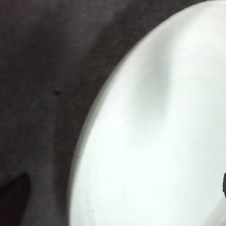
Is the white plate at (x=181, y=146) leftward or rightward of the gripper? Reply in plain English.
Measured against the claw, the white plate at (x=181, y=146) lies right.
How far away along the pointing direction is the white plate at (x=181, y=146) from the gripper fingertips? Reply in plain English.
Ignoring sideways offset, the white plate at (x=181, y=146) is ahead of the fingertips along the tool axis by 2.4 in.
